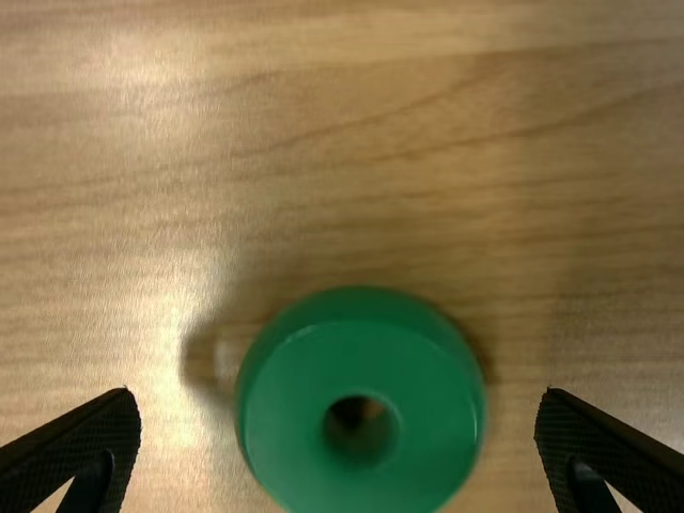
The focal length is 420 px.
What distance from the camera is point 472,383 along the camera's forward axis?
0.09 metres

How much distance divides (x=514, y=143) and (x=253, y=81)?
62 millimetres

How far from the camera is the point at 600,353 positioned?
3.99 inches

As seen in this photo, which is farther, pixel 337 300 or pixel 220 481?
pixel 220 481

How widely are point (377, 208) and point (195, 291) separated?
0.165 feet

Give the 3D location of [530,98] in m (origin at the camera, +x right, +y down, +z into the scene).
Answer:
(0.044, -0.036, 0.094)

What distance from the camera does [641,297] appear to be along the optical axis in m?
0.10

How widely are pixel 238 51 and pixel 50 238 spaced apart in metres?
0.07

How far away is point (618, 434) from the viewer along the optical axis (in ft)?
0.22

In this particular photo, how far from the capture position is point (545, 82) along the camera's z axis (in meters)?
0.09

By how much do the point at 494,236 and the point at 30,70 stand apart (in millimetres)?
119

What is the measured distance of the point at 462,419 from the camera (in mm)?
86

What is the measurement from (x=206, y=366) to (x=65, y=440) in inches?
1.55

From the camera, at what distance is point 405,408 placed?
3.39 inches

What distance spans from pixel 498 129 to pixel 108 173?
9.4 cm

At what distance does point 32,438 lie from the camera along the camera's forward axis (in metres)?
0.07

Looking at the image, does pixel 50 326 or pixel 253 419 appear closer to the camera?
pixel 253 419

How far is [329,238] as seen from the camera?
0.10m

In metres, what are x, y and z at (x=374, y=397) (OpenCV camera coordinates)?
(0.008, 0.029, 0.086)

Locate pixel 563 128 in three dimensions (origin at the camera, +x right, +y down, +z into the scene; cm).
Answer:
(5.2, -3.0, 9.4)
